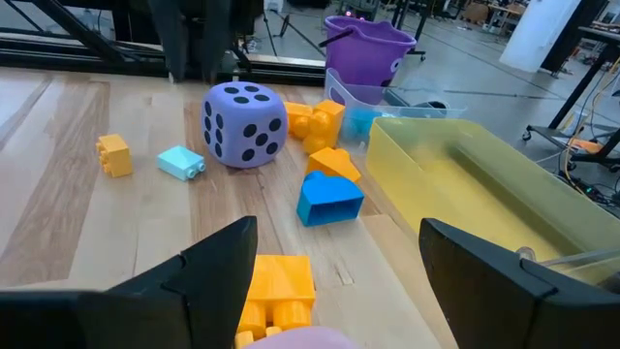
In terms of distance to the camera, between the spot at pixel x=494, y=178 and the spot at pixel x=426, y=282 the larger belongs to the spot at pixel x=494, y=178.
From the camera's viewpoint, the closer of the spot at pixel x=310, y=217 and the spot at pixel x=534, y=158 is the spot at pixel x=310, y=217.
Between the spot at pixel x=310, y=217 and the spot at pixel x=606, y=101, the distance is 4300 mm.
The depth of the spot at pixel x=573, y=110 is 3112 mm.
In the comparison between the spot at pixel x=23, y=273 and the spot at pixel x=606, y=101, the closer to the camera is the spot at pixel x=23, y=273.
In the real scene, the spot at pixel x=534, y=158 and the spot at pixel x=494, y=178 are separated by 2765 mm, point to point.
distance from the spot at pixel x=573, y=110 to the spot at pixel x=23, y=273 is roughly 4092 mm
